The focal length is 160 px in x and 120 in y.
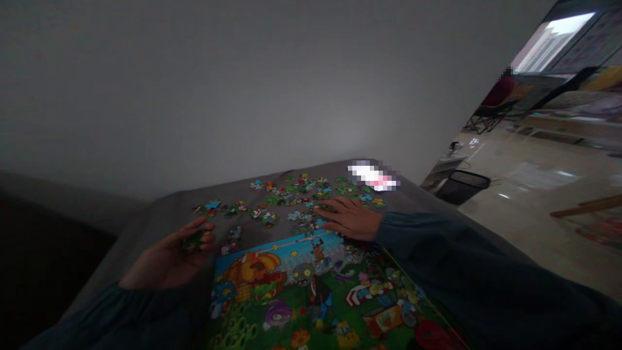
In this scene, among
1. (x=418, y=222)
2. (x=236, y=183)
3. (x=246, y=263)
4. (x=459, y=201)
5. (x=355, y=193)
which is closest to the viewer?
(x=418, y=222)

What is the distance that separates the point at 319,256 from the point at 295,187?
0.757 ft

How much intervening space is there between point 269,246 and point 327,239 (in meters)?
0.112

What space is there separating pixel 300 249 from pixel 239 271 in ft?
0.349

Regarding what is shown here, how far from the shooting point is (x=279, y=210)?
373mm

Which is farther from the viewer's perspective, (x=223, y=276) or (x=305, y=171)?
(x=305, y=171)

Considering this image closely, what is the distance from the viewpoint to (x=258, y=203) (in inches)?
15.42

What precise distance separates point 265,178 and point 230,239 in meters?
0.238

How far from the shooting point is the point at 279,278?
24.6 centimetres

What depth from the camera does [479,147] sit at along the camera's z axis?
3.388 metres

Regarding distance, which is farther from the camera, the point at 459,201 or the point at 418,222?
the point at 459,201

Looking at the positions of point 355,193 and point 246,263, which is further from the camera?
point 355,193

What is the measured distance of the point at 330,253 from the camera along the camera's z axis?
278 millimetres

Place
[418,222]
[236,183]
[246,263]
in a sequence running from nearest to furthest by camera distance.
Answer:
[418,222] → [246,263] → [236,183]

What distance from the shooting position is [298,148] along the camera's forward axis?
525mm

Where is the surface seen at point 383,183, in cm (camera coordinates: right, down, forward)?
(20.0, 3.0, 46.0)

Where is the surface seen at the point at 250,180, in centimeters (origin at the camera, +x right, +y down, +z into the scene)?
(-20.3, 2.0, 48.2)

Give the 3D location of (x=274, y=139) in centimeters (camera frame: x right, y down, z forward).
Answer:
(-13.7, -16.3, 51.7)

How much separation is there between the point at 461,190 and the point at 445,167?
27.2 centimetres

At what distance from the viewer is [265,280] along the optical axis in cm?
24.3

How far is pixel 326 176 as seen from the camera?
48.8 centimetres

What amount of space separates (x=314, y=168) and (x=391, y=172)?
0.240 m

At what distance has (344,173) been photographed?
49.4 cm
